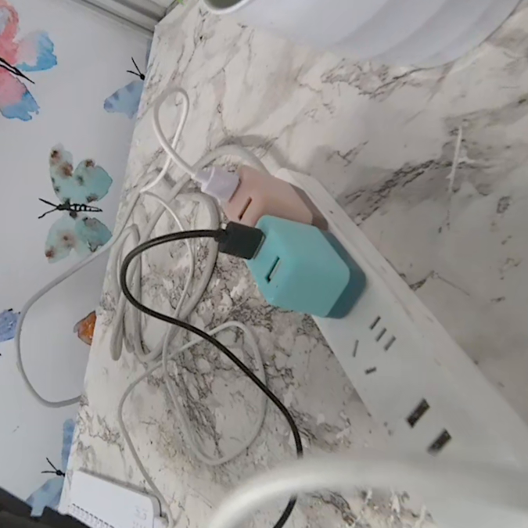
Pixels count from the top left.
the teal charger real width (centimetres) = 5.3
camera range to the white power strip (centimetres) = 20.2
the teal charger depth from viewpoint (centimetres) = 23.4
